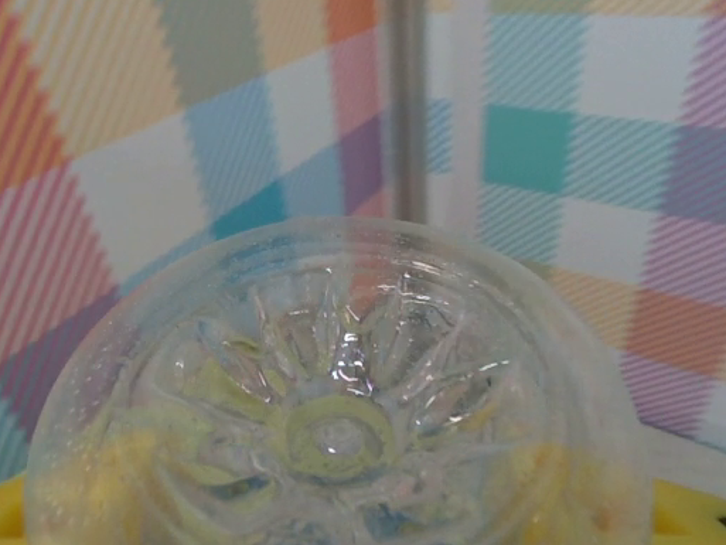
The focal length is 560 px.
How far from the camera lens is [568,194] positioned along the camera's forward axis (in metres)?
0.58

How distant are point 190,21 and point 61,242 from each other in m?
0.16

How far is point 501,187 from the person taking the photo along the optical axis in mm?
611

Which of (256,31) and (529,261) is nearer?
(256,31)

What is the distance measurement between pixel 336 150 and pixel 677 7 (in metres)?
0.30

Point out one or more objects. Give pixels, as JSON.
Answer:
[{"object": "clear bottle", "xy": [333, 435]}]

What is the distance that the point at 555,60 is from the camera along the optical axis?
51.5 cm

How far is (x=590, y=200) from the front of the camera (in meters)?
0.57

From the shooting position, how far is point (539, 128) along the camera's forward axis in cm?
55.5

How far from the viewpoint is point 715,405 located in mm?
613

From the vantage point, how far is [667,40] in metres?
0.46

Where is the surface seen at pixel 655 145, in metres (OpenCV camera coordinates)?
(0.262, -0.114, 0.509)

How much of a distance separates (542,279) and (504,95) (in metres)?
0.21

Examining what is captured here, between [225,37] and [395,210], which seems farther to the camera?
[395,210]

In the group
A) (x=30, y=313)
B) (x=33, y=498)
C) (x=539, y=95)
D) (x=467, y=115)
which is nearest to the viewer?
(x=33, y=498)

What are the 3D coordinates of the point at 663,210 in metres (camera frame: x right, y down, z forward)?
(0.281, -0.059, 0.537)

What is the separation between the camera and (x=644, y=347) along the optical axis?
0.62 metres

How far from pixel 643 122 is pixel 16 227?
50.0 centimetres
